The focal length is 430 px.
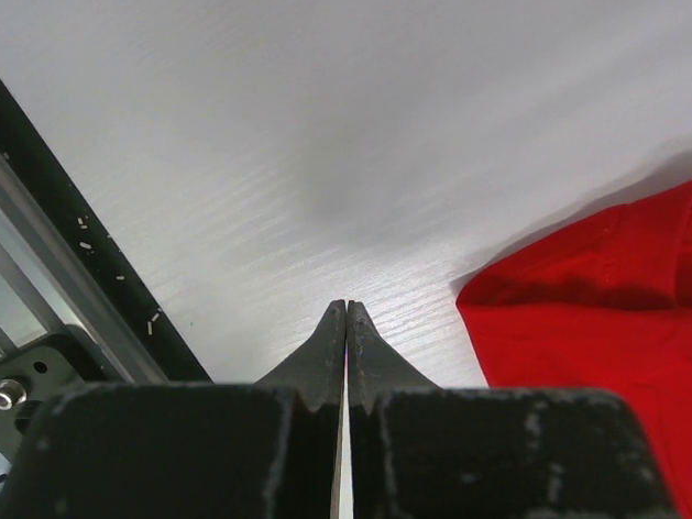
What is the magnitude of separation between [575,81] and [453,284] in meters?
0.09

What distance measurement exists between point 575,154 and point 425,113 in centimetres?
5.9

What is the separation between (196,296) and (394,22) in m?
0.14

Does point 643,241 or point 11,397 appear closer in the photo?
point 643,241

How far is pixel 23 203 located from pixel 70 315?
0.170ft

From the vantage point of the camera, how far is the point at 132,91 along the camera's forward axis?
0.542ft

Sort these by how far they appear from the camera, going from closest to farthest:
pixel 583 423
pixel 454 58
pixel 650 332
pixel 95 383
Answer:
1. pixel 583 423
2. pixel 454 58
3. pixel 650 332
4. pixel 95 383

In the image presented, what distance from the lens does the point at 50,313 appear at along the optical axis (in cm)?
19.5

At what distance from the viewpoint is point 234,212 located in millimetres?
177

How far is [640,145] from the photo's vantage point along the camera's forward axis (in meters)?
0.16

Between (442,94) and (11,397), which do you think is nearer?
(442,94)

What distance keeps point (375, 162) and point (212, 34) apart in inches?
2.96

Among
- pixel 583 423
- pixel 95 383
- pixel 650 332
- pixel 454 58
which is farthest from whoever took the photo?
pixel 95 383

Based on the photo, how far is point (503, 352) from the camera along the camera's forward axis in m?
0.18

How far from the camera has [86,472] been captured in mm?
31

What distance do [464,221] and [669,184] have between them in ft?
0.25

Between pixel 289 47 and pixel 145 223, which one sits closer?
pixel 289 47

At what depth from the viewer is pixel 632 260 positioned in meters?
0.17

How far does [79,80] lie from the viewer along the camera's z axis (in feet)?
0.54

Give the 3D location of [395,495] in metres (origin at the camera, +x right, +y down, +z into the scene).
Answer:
(0.004, 0.017, 0.031)

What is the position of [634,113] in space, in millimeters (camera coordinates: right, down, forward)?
(105, -53, 154)

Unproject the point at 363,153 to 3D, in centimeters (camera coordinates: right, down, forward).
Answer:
(0.7, -4.1, 16.5)

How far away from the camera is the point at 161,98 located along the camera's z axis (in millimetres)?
165
